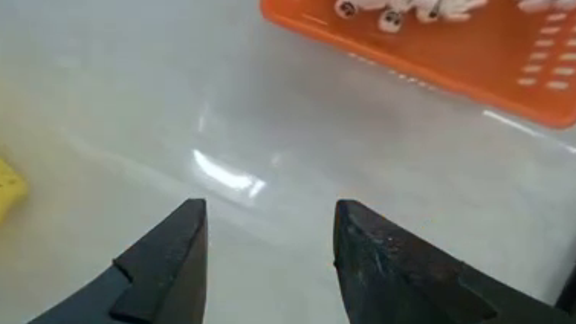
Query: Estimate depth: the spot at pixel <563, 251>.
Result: 30.2cm
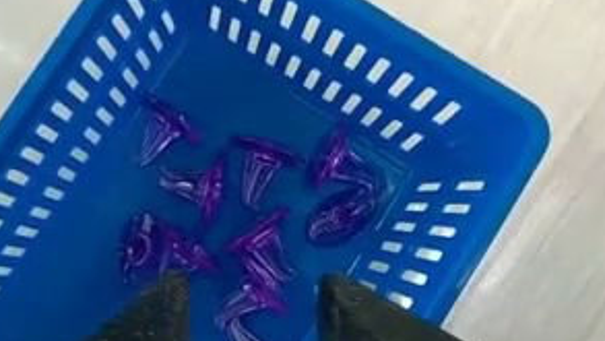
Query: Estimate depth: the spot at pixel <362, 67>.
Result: 18.4cm
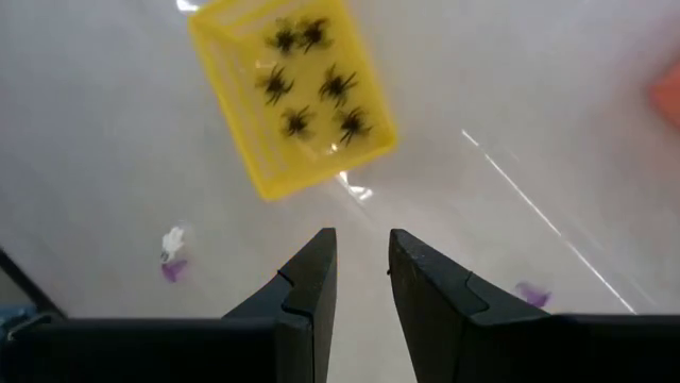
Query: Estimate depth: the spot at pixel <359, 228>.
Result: 31.1cm
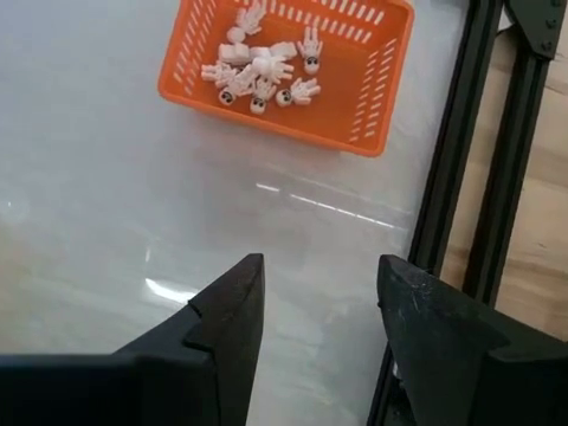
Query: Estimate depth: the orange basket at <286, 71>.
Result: 29.3cm
